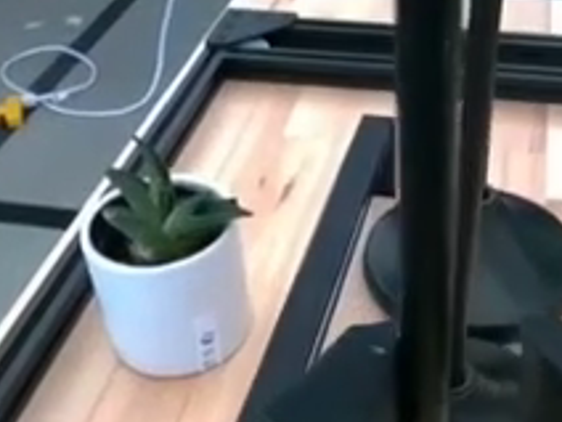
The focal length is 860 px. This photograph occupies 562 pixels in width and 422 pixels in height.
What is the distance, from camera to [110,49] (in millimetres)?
2576

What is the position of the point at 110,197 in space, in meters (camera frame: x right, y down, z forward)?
(-0.082, -0.007, 0.437)

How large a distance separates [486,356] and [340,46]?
1.640 ft

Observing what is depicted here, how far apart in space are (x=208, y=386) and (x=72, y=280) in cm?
10.3

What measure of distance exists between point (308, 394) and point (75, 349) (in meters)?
0.402

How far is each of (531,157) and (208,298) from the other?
262 mm

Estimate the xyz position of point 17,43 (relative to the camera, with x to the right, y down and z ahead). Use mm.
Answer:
(-769, -495, 2646)

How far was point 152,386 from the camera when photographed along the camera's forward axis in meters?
0.439

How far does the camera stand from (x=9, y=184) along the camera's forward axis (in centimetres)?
207.4

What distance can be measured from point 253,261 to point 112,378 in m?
0.106

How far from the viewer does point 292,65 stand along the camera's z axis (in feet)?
2.177

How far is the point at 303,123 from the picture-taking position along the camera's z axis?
2.034ft

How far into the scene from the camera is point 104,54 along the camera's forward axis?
254.8 cm

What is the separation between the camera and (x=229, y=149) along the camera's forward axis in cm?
59.8

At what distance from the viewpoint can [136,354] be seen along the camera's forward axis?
1.438ft

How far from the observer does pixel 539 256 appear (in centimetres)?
25.7

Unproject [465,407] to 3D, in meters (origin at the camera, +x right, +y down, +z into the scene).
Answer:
(0.045, 0.048, 0.207)
